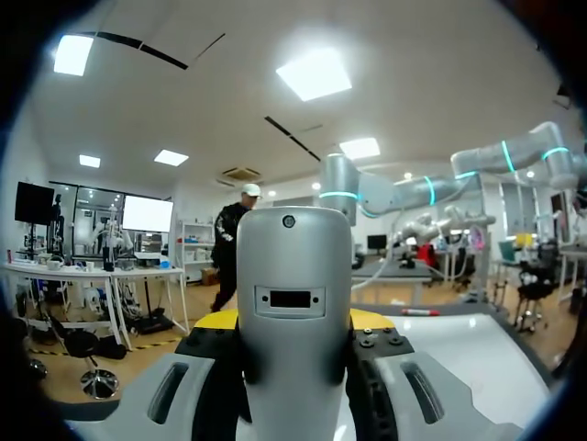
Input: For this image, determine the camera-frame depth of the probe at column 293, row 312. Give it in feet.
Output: 0.2 ft
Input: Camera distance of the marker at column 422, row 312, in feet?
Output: 1.7 ft
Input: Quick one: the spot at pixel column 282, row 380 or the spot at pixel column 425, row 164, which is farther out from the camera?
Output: The spot at pixel column 425, row 164
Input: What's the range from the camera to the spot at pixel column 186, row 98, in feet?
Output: 5.4 ft
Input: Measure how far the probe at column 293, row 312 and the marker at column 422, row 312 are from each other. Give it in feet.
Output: 2.2 ft
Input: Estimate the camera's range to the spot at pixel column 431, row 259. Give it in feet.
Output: 10.8 ft
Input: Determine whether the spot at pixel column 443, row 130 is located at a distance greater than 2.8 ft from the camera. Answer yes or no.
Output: Yes
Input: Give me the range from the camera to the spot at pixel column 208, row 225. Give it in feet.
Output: 15.5 ft
